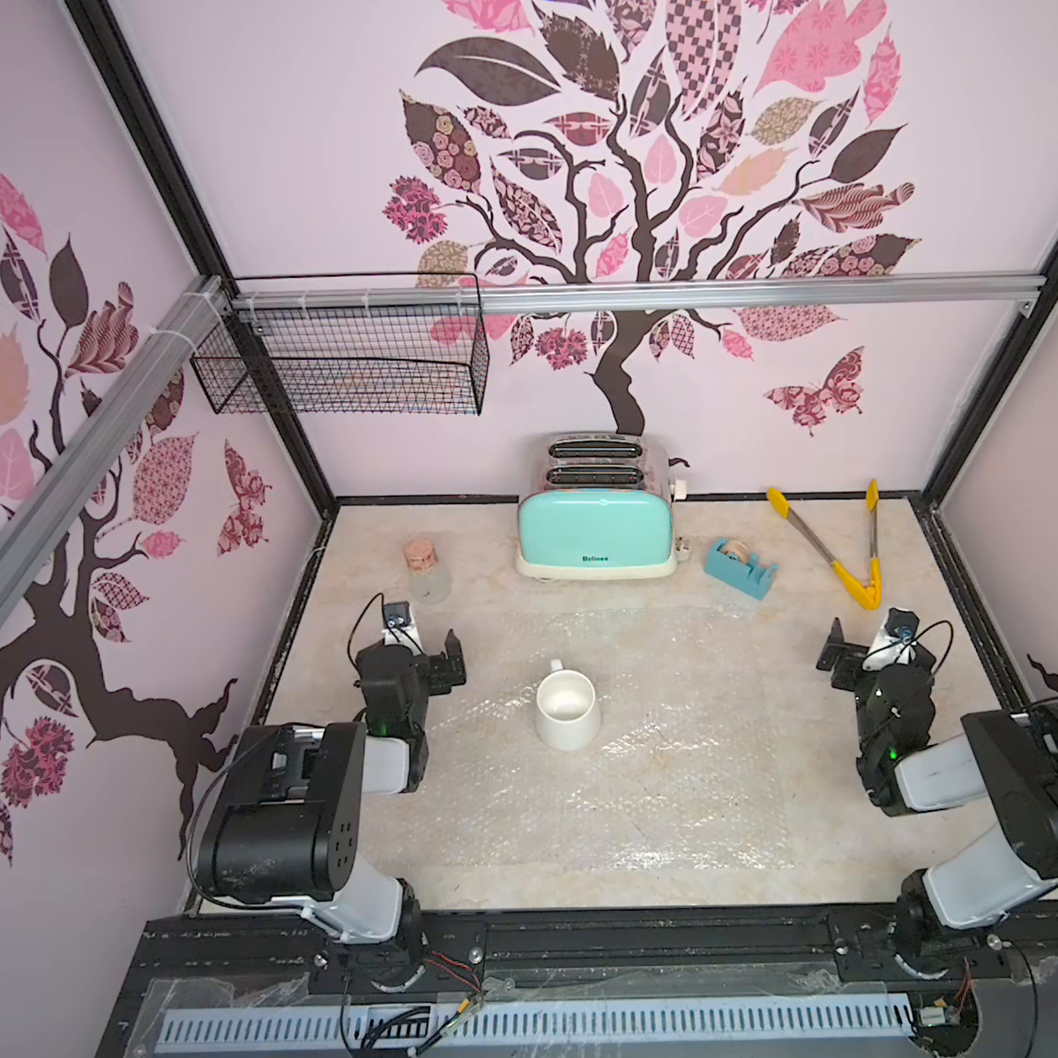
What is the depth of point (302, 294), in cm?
91.5
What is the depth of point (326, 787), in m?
0.48
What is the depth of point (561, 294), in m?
0.94
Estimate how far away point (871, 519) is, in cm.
118.1
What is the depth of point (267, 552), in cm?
107.0
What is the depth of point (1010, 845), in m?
0.50
